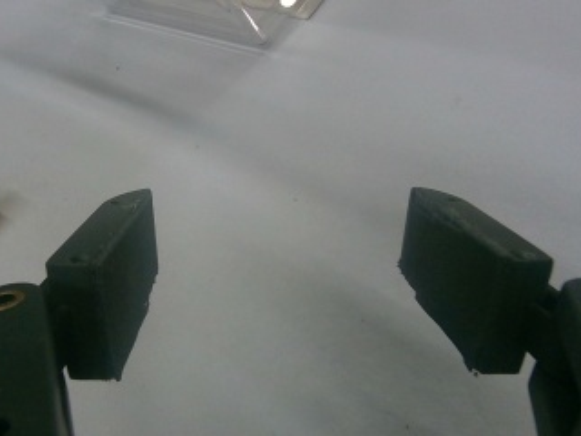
closest to cam between the point at (578, 100) and the point at (222, 300)?
the point at (222, 300)
closest to cam between the point at (380, 142) and the point at (447, 235)?
the point at (447, 235)
closest to cam between the point at (394, 315) and the point at (211, 226)?
the point at (394, 315)
i need the depth for the point at (151, 317)
5.4 inches
Length of the straight line joining the point at (211, 226) and the point at (578, 100)?
6.2 inches
